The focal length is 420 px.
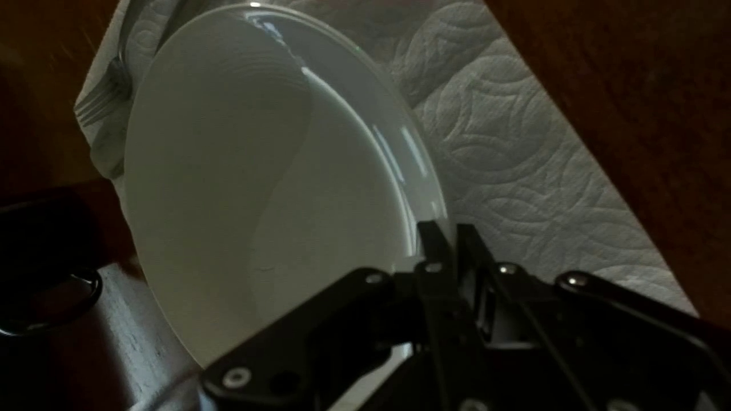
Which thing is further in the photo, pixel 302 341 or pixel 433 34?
pixel 433 34

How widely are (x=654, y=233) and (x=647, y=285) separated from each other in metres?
0.02

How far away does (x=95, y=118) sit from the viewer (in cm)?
30.1

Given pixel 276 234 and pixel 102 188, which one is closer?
pixel 276 234

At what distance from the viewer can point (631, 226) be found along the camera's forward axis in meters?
0.16

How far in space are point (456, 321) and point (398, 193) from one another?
0.319 feet

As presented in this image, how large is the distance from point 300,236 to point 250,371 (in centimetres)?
13.8

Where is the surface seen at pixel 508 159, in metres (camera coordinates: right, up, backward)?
(0.057, 0.019, -0.171)

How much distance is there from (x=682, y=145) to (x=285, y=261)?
18.3 centimetres

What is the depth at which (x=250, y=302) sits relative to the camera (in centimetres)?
24.5

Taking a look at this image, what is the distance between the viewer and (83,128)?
1.014 feet

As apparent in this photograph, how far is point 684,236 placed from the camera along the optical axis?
15.1 centimetres

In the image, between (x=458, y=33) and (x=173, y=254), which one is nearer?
(x=458, y=33)

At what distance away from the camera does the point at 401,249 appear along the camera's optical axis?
193mm

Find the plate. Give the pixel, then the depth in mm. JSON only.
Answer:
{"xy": [257, 170], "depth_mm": 223}

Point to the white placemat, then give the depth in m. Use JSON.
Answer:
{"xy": [514, 142], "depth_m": 0.169}

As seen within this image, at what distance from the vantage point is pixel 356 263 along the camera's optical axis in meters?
0.21

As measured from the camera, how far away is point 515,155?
0.17 m

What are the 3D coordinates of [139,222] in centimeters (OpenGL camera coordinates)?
(-13.3, -1.0, -24.4)
